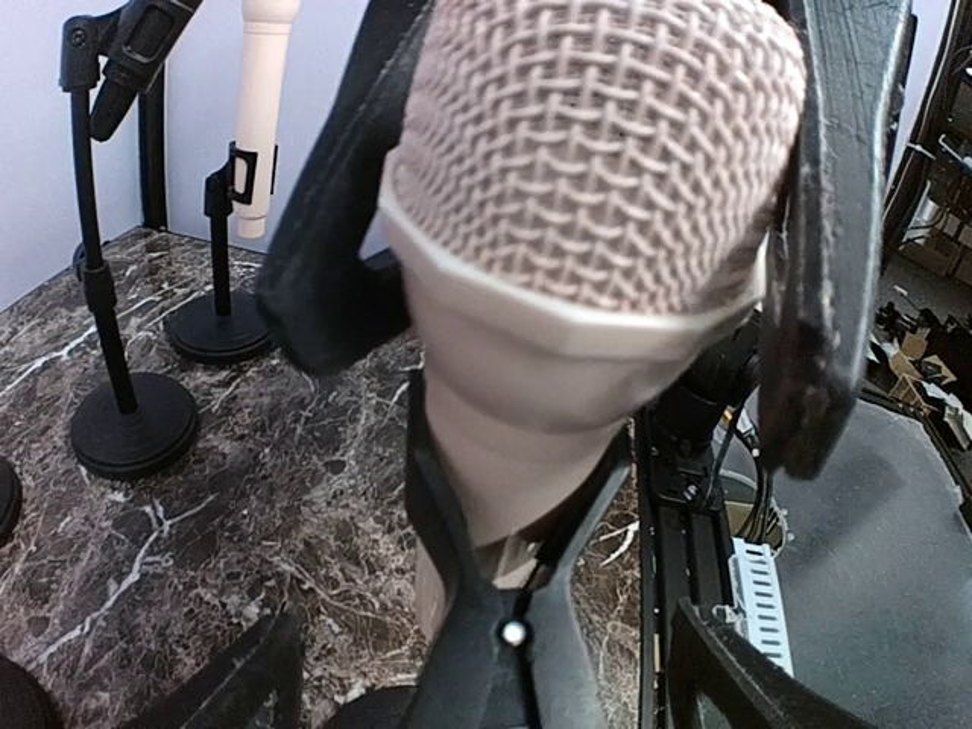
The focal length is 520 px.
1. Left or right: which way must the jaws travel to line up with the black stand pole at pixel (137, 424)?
left
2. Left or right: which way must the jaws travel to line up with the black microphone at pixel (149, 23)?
left
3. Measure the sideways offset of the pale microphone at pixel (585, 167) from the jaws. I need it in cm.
right: 0.7
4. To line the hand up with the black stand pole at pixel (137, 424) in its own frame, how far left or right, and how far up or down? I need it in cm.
left: 26.0, down: 9.1
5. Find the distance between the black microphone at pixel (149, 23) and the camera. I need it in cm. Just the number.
19.6
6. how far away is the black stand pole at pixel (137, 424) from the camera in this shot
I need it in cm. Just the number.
33.9
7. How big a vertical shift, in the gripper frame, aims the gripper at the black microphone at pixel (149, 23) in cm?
up: 17.3
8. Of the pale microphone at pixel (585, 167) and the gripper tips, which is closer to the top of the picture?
the pale microphone at pixel (585, 167)
